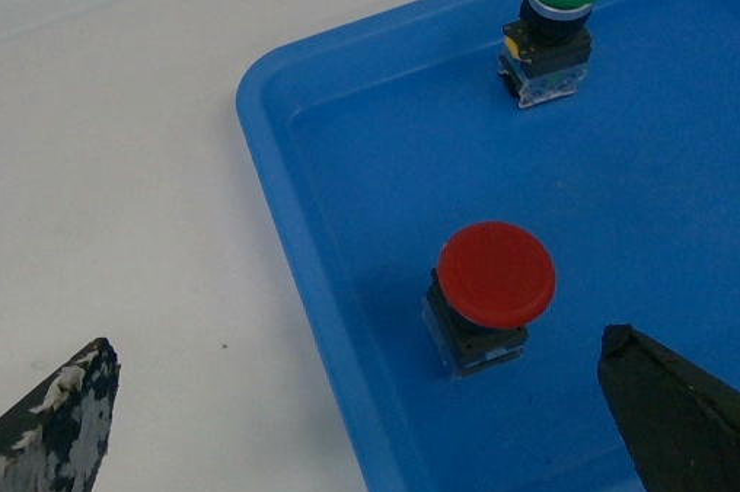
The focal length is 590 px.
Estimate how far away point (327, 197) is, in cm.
30.8
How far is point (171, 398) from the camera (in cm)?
27.0
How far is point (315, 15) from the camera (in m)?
0.38
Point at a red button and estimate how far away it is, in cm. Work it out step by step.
Position in the image: (497, 278)
Edge pixels: (455, 234), (537, 315)
Apparent size = √((537 - 455)² + (315 - 234)²) = 115 px
Actual size ≈ 3.8 cm
Distance = focal length · actual size / apparent size = 590 · 3.8 / 115 = 19.5 cm
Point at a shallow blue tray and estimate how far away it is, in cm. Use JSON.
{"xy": [391, 140], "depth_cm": 32.0}
